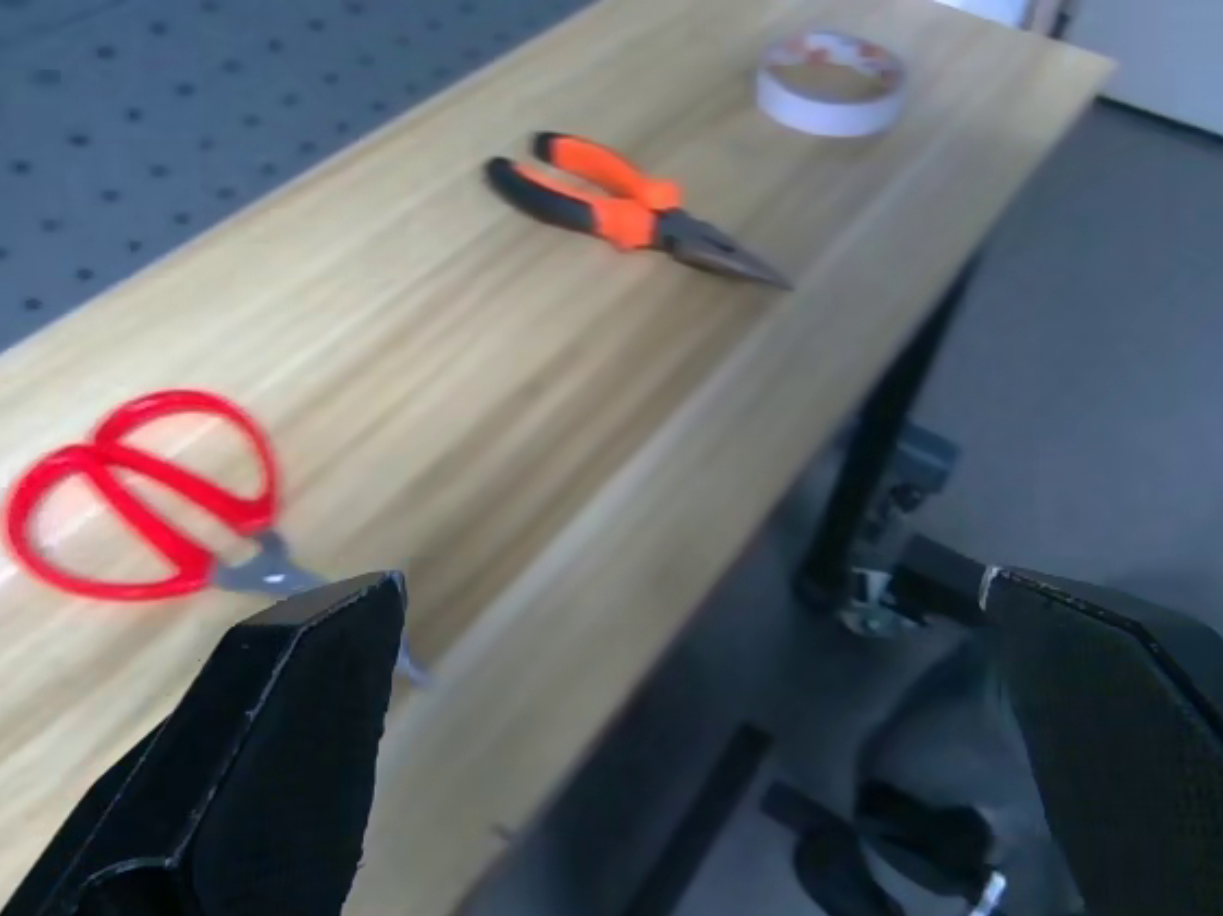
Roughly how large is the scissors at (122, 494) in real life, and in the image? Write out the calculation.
Actual size ≈ 9.3 cm
Endpoints: (9, 497), (276, 492)
Size in the image = √((276 - 9)² + (497 - 492)²) = 267 px
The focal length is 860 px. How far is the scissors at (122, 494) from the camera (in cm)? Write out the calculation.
Depth = focal length · actual size / size in the image = 860 · 9.3 / 267 = 30.0 cm
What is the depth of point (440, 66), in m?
0.461
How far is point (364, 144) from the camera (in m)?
0.442
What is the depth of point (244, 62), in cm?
37.1
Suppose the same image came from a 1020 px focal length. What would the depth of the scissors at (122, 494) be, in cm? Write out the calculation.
Depth = focal length · actual size / size in the image = 1020 · 9.3 / 267 = 35.5 cm
